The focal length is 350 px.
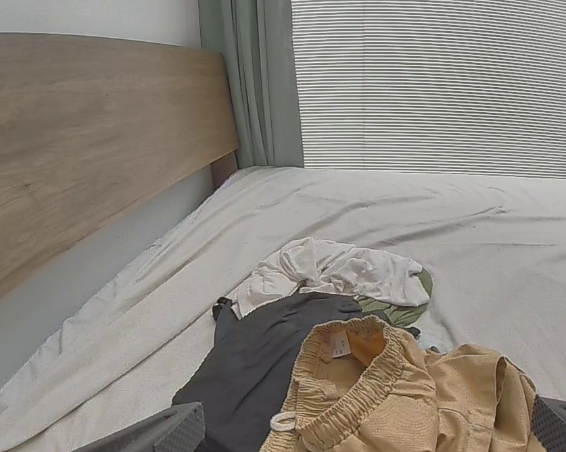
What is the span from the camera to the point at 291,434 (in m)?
0.312

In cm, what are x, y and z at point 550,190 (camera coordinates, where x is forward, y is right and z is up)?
(103.5, 96.5, 13.9)

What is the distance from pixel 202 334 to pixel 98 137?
0.477 m

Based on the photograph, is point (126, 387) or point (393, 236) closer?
point (126, 387)

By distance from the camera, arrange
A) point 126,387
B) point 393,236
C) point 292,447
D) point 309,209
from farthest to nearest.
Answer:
point 309,209 > point 393,236 > point 126,387 > point 292,447

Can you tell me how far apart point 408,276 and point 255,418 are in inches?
14.31

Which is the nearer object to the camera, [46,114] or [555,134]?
[46,114]

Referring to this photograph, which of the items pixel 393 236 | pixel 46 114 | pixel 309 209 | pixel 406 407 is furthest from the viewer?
pixel 309 209

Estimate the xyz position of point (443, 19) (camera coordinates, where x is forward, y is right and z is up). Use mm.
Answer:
(1208, 619, 863)

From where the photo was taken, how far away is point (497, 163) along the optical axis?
135.5 cm

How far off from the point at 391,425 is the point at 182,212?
0.990 metres

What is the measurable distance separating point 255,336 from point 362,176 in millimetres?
945

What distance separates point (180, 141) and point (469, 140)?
1156 mm

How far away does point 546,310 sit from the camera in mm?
473

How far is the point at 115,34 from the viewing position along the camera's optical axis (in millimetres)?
820

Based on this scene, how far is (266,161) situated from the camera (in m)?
1.468

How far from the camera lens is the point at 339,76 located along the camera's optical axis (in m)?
1.394

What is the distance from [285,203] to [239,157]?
527mm

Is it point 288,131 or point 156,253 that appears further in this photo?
point 288,131

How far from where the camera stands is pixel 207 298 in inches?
24.44

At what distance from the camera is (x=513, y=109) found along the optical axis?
1261 mm

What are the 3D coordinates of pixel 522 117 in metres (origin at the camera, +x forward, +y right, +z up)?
(1.264, 1.026, 0.494)

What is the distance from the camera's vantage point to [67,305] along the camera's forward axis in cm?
63.0
